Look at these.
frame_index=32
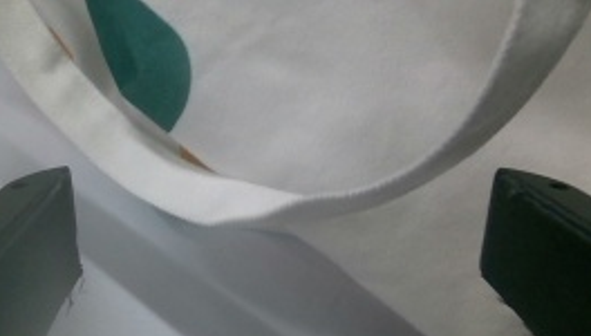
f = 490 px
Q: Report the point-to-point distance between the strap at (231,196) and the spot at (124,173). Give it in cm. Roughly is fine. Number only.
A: 5
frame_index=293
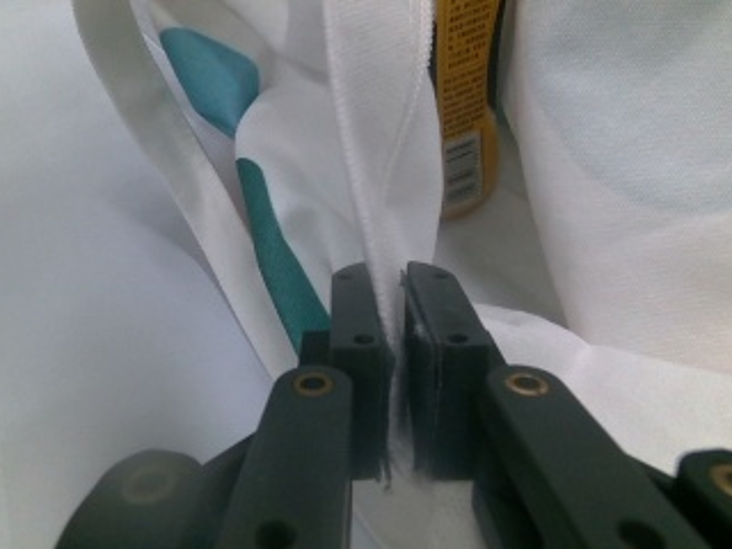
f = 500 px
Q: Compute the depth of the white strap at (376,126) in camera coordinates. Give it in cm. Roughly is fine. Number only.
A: 9
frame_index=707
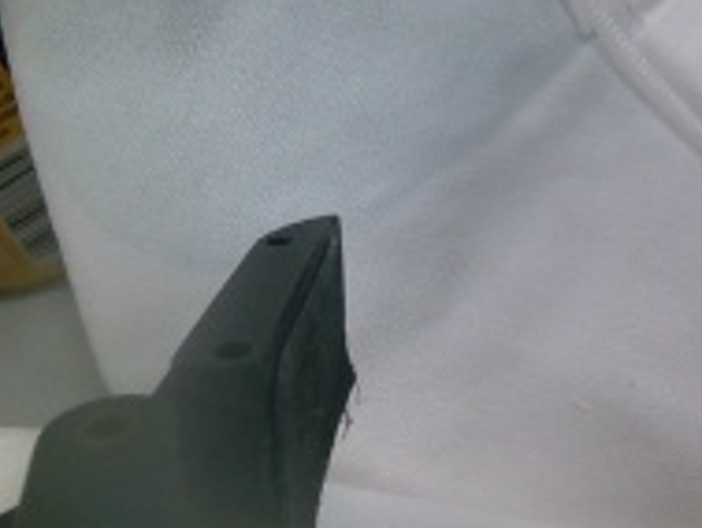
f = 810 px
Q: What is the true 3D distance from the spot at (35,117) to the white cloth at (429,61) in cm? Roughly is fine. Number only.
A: 7
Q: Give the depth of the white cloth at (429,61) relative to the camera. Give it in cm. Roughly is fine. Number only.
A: 14
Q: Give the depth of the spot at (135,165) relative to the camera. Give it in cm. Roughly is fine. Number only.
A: 15
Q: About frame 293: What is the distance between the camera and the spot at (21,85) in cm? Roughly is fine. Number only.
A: 33
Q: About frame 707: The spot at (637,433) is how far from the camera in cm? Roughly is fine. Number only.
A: 12
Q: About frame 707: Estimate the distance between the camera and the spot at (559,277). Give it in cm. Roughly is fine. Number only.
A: 14
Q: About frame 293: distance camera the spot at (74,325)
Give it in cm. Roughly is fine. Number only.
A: 20
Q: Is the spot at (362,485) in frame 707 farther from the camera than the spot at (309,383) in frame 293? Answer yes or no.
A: Yes
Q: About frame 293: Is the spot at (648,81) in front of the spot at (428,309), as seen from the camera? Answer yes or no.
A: No
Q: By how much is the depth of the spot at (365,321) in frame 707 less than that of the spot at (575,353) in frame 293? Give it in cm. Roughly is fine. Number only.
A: 2
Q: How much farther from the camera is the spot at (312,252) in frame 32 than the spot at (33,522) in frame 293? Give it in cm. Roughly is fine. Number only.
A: 7
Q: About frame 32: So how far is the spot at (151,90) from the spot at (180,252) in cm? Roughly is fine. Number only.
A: 8
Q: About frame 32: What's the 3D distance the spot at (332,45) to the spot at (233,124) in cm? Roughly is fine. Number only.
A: 4
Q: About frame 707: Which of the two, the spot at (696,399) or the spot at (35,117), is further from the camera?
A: spot at (35,117)
